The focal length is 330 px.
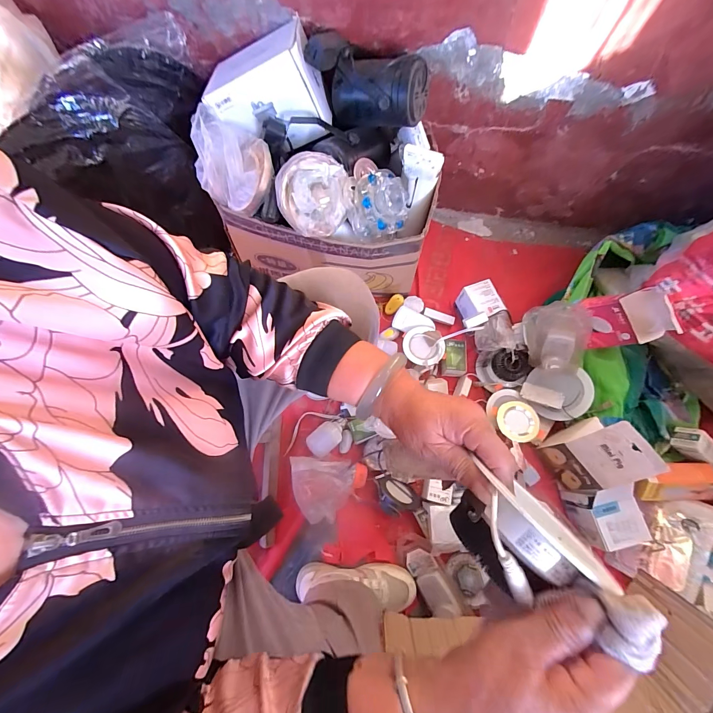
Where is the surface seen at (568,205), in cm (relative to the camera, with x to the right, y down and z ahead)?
(57.4, -40.8, 89.6)

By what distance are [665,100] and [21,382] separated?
3.343 feet

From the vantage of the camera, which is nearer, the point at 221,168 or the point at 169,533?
the point at 169,533

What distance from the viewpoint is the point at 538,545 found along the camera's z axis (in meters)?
0.219

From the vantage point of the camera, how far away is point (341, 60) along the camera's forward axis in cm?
59.1

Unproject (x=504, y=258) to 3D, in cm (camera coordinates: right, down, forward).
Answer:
(43.0, -28.4, 95.9)

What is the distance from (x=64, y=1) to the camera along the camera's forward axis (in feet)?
2.256

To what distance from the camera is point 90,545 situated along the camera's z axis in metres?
0.176

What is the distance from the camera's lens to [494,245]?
3.173 ft

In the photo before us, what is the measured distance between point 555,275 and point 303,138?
0.762 meters

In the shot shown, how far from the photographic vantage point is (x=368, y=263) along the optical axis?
711mm

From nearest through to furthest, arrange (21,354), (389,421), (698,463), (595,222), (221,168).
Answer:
(21,354) < (389,421) < (221,168) < (698,463) < (595,222)

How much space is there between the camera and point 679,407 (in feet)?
2.504

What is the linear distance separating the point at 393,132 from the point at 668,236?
0.754 meters

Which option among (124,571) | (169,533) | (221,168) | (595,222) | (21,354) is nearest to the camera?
(21,354)

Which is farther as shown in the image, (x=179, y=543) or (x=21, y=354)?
(x=179, y=543)

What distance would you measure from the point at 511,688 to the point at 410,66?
2.516 feet

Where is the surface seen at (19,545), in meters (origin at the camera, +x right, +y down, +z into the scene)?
(-0.154, 0.086, 0.151)

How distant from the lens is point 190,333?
0.740 feet

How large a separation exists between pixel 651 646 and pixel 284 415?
0.720m

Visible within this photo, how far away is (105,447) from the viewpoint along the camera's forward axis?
0.184 metres

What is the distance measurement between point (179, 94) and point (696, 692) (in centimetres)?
126.5
